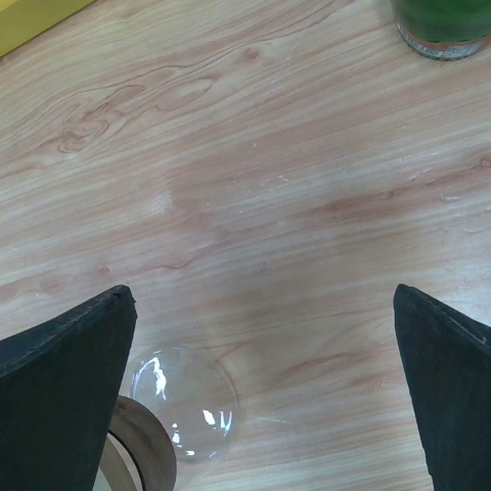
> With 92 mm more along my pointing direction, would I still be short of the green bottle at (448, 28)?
Yes.
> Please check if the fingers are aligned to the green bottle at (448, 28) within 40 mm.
No.
